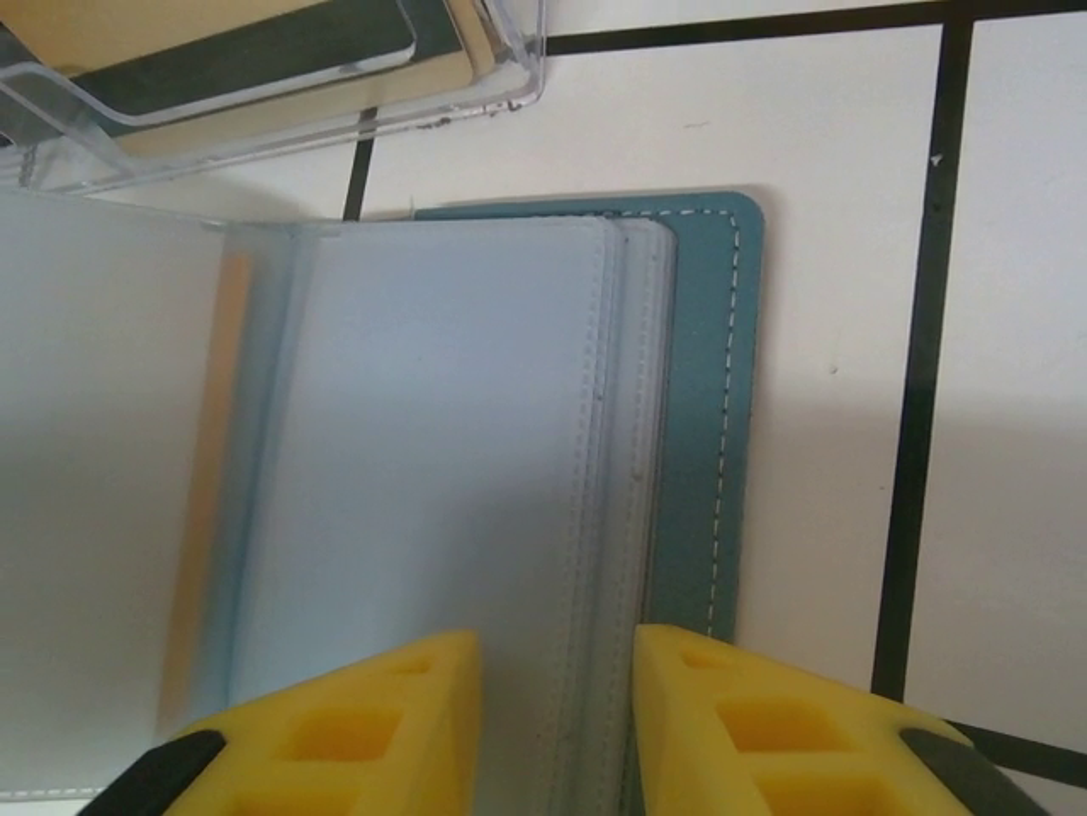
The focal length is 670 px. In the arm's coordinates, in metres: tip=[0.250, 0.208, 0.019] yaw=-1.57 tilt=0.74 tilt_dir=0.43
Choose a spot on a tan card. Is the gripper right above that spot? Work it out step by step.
Tan card: pixel (209, 512)
Where the gripper would land: (557, 663)
Error right in the image ≈ -0.060 m
Error up in the image ≈ 0.022 m
Image right, in the arm's axes = (cos(yaw), sin(yaw)) = (cos(-1.57), sin(-1.57)) = (0.001, -1.000)
Image up, in the arm's axes = (-sin(yaw), cos(yaw)) = (1.000, 0.001)
Move = error right · image right + error up · image up = -0.060 · (0.001, -1.000) + 0.022 · (1.000, 0.001) = (0.022, 0.060) m
New position = tip + move = (0.250, 0.208) + (0.022, 0.060) = (0.272, 0.268) m
Length of the move = √(0.022² + 0.060²) = 0.064 m
Lined up (within 0.02 m)? 0.064 ≥ 0.02, so no
